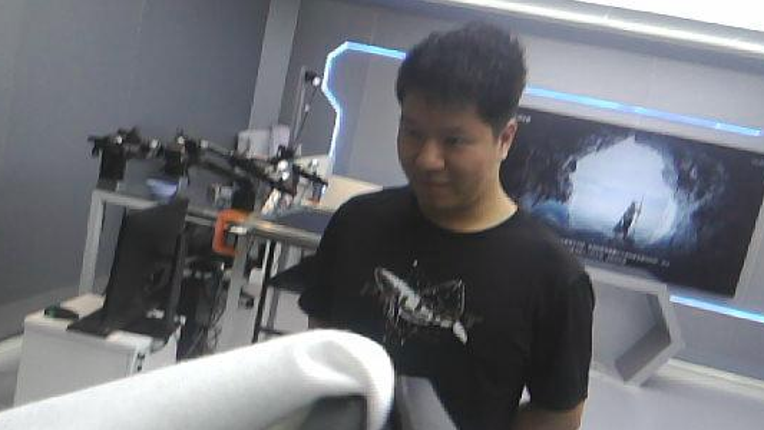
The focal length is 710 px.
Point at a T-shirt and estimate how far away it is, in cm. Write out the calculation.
Pixel: (480, 313)
Edge pixels: (347, 202), (579, 402)
Span in pixels = √((579 - 347)² + (402 - 202)²) = 306 px
True span ≈ 50.5 cm
Depth = focal length × true span / span in pixels = 710 × 50.5 / 306 = 117.2 cm
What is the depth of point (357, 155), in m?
6.030
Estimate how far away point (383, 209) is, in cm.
117.2
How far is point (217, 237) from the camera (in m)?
3.074
